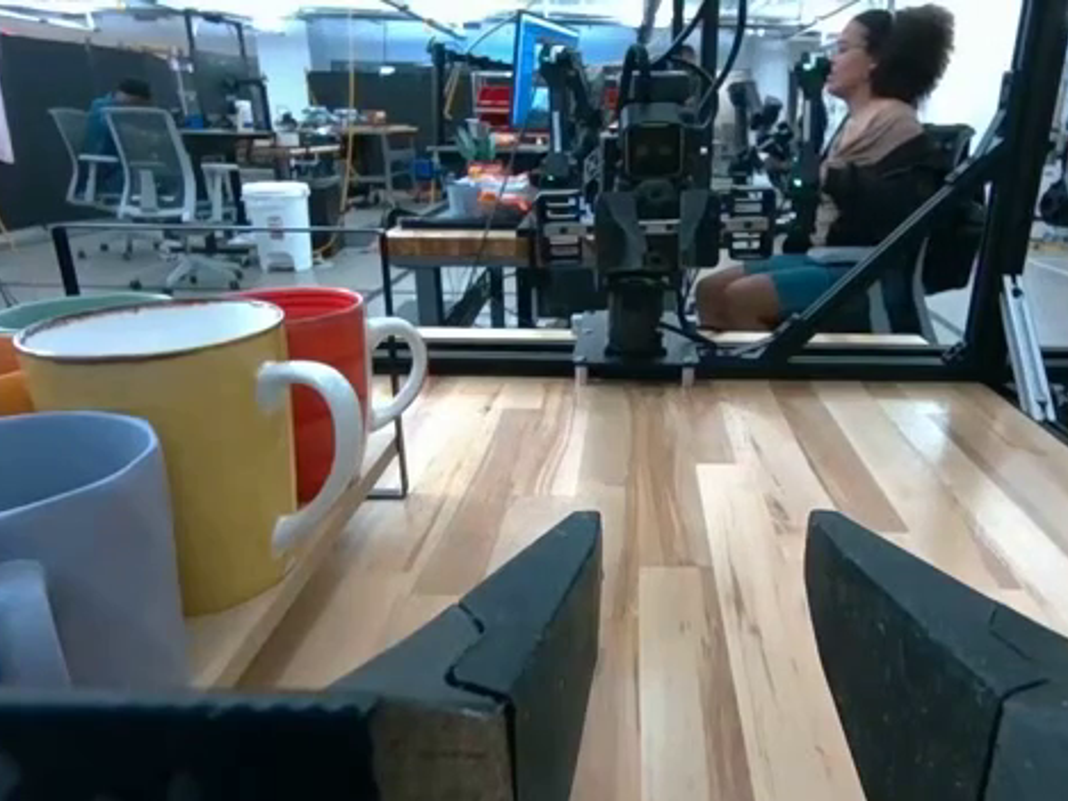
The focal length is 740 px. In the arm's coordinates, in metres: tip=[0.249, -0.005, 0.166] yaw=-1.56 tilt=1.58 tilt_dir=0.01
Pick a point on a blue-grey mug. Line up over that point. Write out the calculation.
Blue-grey mug: at (10, 464)
Where the gripper would land: below the picture
Offset right in the picture ≈ -0.230 m
Offset up in the picture ≈ 0.136 m
Picture right, in the arm's axes = (cos(yaw), sin(yaw)) = (cos(-1.56), sin(-1.56)) = (0.011, -1.000)
Picture up, in the arm's axes = (-sin(yaw), cos(yaw)) = (1.000, 0.011)
Move = offset right * picture right + offset up * picture up = -0.230 * (0.011, -1.000) + 0.136 * (1.000, 0.011) = (0.133, 0.231) m
New position = tip + move = (0.249, -0.005) + (0.133, 0.231) = (0.382, 0.226) m
Length of the move = sqrt(0.133^2 + 0.231^2) = 0.267 m
Lined up to begin with (within 0.02 m)? 0.267 >= 0.02, so no
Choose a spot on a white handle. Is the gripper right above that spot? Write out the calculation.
White handle: at (279, 375)
Where the gripper would land: below the picture
Offset right in the picture ≈ -0.157 m
Offset up in the picture ≈ 0.188 m
Picture right, in the arm's axes = (cos(yaw), sin(yaw)) = (cos(-1.56), sin(-1.56)) = (0.011, -1.000)
Picture up, in the arm's axes = (-sin(yaw), cos(yaw)) = (1.000, 0.011)
Move = offset right * picture right + offset up * picture up = -0.157 * (0.011, -1.000) + 0.188 * (1.000, 0.011) = (0.186, 0.159) m
New position = tip + move = (0.249, -0.005) + (0.186, 0.159) = (0.435, 0.154) m
Length of the move = sqrt(0.186^2 + 0.159^2) = 0.245 m
Lined up (within 0.02 m)? 0.245 >= 0.02, so no
